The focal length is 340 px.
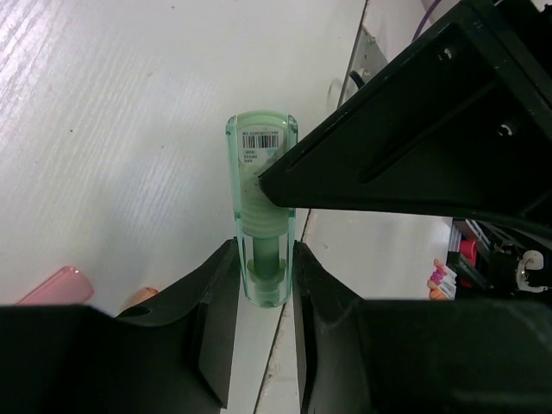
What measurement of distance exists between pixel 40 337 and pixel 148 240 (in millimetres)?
252

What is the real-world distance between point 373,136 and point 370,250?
43.1 centimetres

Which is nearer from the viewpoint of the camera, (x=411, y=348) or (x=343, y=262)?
(x=411, y=348)

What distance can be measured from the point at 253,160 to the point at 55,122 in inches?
6.82

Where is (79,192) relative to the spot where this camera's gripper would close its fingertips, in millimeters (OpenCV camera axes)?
(-132, -29, 84)

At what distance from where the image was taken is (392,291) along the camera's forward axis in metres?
0.576

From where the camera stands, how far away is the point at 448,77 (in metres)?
0.103

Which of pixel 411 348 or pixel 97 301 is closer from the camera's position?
pixel 411 348

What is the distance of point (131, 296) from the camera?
26.0cm

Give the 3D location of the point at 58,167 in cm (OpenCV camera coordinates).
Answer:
(-14.8, -2.7, 22.4)

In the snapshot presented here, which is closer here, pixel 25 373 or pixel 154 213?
pixel 25 373

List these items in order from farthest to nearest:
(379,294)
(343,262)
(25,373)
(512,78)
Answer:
(379,294) > (343,262) > (512,78) > (25,373)

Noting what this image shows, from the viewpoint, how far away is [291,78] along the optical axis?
0.390 m

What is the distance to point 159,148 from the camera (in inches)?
10.84

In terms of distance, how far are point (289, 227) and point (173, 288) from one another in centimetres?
6.0

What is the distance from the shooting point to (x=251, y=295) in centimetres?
15.0

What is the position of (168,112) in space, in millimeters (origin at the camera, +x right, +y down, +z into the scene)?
(-92, -79, 280)

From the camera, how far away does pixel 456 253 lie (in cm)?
77.9

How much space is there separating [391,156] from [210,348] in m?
0.081

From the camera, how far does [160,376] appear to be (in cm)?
5.7

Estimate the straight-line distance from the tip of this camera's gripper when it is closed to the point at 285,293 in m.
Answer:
0.022

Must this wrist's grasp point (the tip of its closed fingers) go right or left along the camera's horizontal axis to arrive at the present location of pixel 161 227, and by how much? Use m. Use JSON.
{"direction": "left", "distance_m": 0.090}

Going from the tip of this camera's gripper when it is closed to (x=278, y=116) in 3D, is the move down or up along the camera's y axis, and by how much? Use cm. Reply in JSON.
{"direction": "up", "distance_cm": 5.2}

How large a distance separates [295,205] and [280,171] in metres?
0.014

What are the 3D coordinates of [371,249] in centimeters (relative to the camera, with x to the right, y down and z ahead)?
(14.2, 6.5, 52.1)

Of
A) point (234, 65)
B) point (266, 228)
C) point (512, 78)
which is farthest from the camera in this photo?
point (234, 65)

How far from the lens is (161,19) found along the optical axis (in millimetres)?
275
